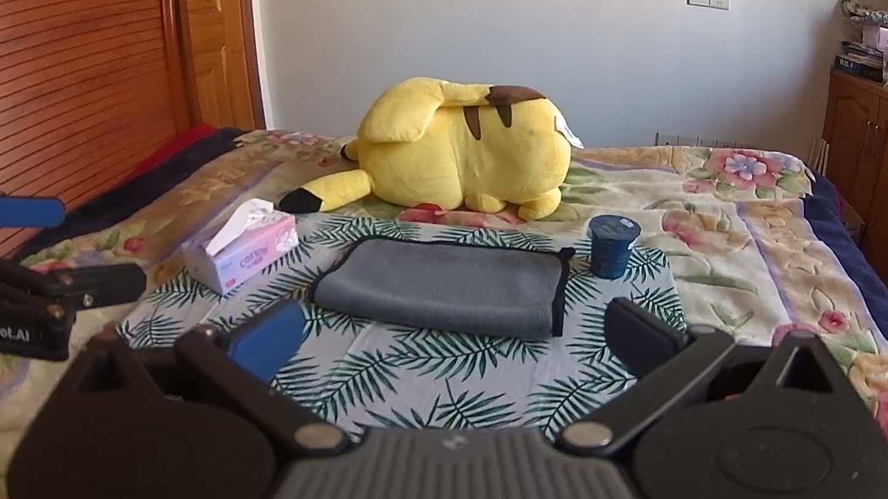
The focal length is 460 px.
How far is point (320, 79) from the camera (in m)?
1.959
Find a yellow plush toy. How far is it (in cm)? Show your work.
Pixel: (448, 144)
Opposite edges: (428, 202), (432, 79)
Size in the image = √((432 − 428)² + (202 − 79)²) = 123 px
Physical size ≈ 21.9 cm
Depth = focal length × physical size ÷ size in the image = 460 × 21.9 ÷ 123 = 81.9 cm
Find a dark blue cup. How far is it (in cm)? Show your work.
Pixel: (612, 233)
Opposite edges: (614, 215), (614, 278)
Size in the image = 278 − 215 = 63 px
Physical size ≈ 8.3 cm
Depth = focal length × physical size ÷ size in the image = 460 × 8.3 ÷ 63 = 60.6 cm
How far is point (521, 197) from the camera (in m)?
0.788
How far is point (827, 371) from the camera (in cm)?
6.1
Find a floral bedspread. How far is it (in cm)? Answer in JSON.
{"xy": [753, 273], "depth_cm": 57.9}
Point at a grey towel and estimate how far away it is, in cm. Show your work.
Pixel: (414, 284)
Opposite edges: (319, 278), (562, 295)
Size in the image = √((562 − 319)² + (295 − 278)²) = 244 px
Physical size ≈ 29.3 cm
Depth = focal length × physical size ÷ size in the image = 460 × 29.3 ÷ 244 = 55.2 cm
